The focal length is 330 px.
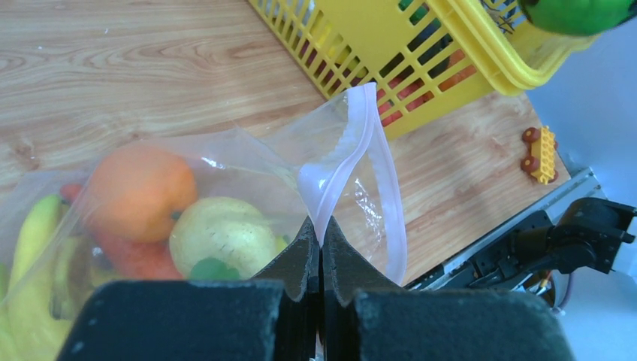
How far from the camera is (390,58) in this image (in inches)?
12.16

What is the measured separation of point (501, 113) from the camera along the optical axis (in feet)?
1.953

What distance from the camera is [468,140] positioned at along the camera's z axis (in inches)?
21.26

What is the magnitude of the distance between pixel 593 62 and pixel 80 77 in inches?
31.54

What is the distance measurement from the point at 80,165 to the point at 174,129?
0.311ft

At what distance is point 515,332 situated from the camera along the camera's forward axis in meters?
0.032

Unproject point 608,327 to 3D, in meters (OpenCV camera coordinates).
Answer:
(0.478, 0.242, 0.541)

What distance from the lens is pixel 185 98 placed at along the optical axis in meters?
0.372

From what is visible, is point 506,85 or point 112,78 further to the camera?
point 112,78

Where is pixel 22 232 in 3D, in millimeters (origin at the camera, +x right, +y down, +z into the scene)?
(-259, 42, 276)

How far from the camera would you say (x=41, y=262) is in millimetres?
265

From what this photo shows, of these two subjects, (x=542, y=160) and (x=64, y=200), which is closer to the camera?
(x=64, y=200)

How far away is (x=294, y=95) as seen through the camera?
1.414 feet

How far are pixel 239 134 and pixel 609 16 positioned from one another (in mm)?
330

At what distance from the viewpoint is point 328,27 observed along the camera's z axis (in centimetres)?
35.6

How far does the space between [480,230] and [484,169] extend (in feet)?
0.352
